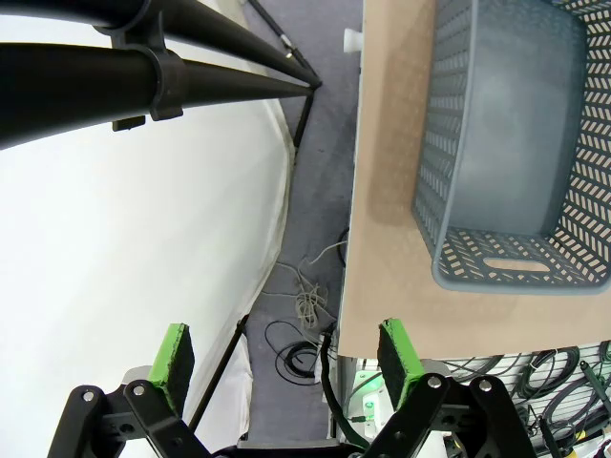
The spot at x=288, y=416 is farther from the camera than the empty basket seen at x=506, y=272 by 147.3 cm.
Given the spot at x=140, y=295 and the spot at x=135, y=88, the farther one from the lens is the spot at x=140, y=295.
Seen from the camera, the spot at x=580, y=132 lies at a depth of 30.0 cm.
A straight line from the spot at x=135, y=88 to the empty basket seen at x=506, y=272 would be 31.5 cm long.
The direct distance between the spot at x=96, y=209 and the spot at x=140, y=295 works out to 14.9 cm.
Along the optical axis, the spot at x=320, y=243 is offset behind the spot at x=36, y=281 by 109.3 cm.
In camera coordinates, the spot at x=96, y=209 has a depth of 34.3 cm.
